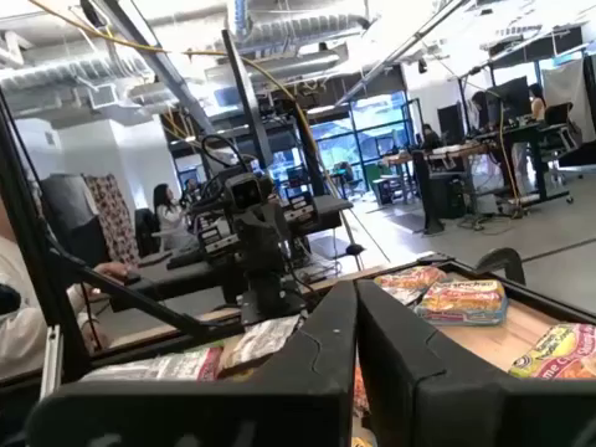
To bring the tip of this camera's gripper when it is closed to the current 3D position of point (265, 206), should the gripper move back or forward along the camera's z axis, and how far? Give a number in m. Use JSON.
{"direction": "forward", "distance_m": 0.486}

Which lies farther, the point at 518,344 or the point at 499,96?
the point at 499,96

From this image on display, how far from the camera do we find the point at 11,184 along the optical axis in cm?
65.5

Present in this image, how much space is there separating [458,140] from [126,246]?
3848mm

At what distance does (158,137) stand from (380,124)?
9.208ft

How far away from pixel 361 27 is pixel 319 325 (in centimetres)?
507.3

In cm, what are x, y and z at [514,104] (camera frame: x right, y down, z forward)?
(197.5, -108.0, 356.2)

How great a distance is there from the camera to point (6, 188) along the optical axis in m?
0.654

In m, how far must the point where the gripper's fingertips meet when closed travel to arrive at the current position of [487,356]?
0.437

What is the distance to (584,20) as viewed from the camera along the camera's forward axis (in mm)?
4579

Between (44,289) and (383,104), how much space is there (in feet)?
16.476

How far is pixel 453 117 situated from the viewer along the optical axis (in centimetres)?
462.6

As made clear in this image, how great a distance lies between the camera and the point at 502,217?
3.805 meters

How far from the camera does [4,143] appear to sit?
64.7 cm

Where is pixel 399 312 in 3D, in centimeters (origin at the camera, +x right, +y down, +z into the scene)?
(2.1, 1.8, 8.3)

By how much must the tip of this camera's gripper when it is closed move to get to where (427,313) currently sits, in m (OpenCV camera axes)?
(0.175, 0.113, 0.476)

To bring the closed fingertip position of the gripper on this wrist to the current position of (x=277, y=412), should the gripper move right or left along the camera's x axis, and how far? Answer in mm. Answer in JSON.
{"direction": "left", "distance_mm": 18}

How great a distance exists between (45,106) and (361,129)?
3.666 meters

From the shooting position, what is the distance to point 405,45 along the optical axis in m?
4.908

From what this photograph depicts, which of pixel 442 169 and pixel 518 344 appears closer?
pixel 518 344

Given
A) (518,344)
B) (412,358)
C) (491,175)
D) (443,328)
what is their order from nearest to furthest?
(412,358) < (518,344) < (443,328) < (491,175)

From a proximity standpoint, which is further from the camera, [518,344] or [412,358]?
[518,344]

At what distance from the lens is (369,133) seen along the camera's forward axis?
204.87 inches

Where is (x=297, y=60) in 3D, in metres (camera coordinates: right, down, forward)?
(0.002, -2.036, 5.050)

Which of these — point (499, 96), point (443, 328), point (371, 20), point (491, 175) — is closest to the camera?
point (443, 328)

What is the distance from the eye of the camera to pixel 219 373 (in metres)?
0.596

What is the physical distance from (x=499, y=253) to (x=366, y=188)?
15.124 ft
